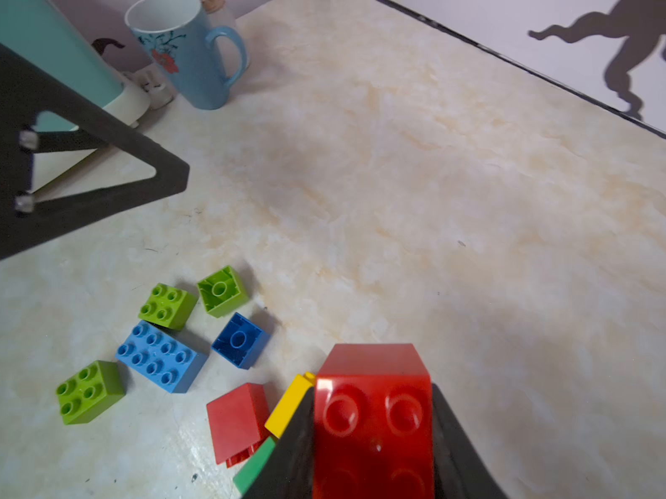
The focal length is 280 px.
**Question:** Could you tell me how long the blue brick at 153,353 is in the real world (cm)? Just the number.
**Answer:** 6.6

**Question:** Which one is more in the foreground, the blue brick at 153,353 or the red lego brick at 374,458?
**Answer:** red lego brick

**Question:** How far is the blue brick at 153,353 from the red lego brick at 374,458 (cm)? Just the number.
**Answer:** 24.8

